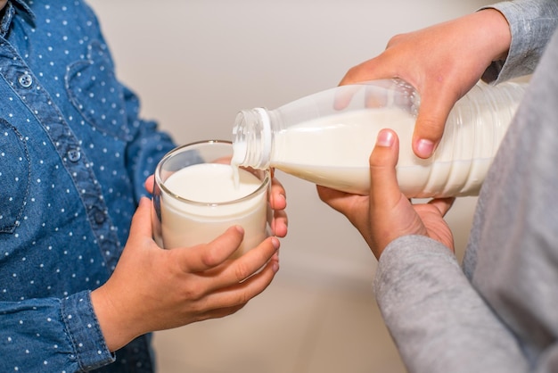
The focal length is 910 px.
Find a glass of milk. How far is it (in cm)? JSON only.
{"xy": [208, 197], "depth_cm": 58.8}
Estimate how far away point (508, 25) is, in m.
0.609
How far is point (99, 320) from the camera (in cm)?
59.2
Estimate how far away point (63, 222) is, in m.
0.634
